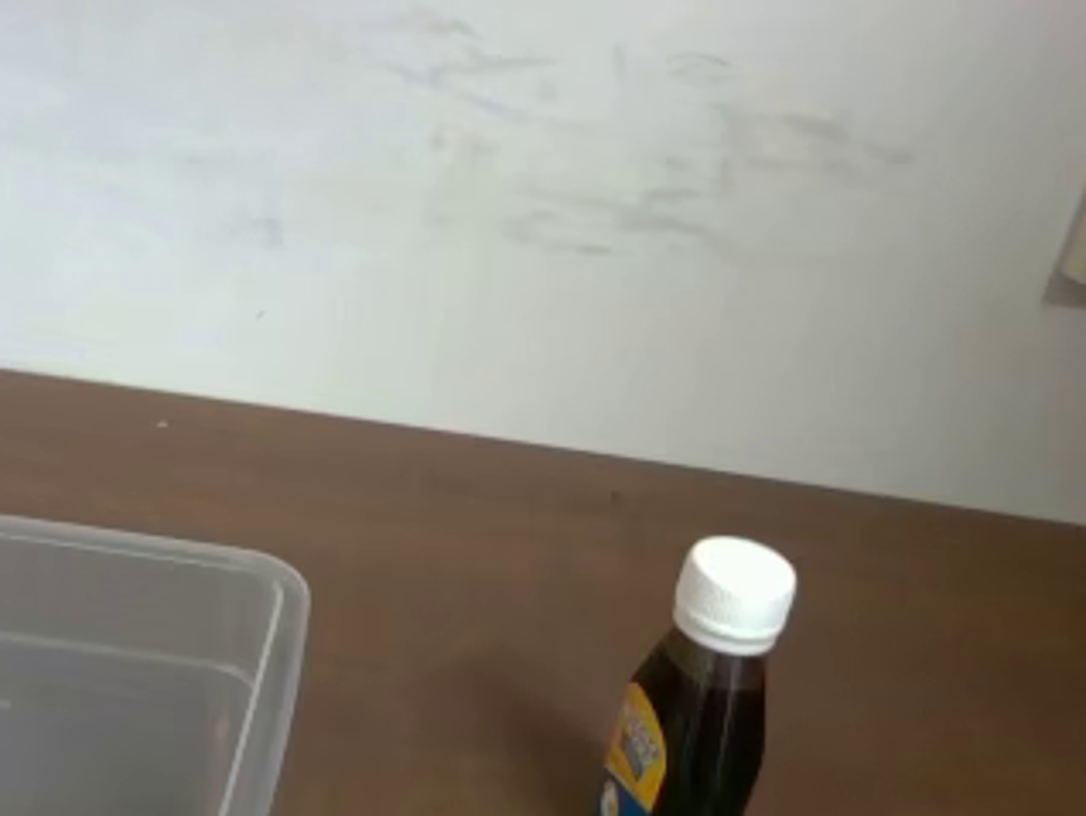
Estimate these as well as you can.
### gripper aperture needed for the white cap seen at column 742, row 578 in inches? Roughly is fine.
1 inch

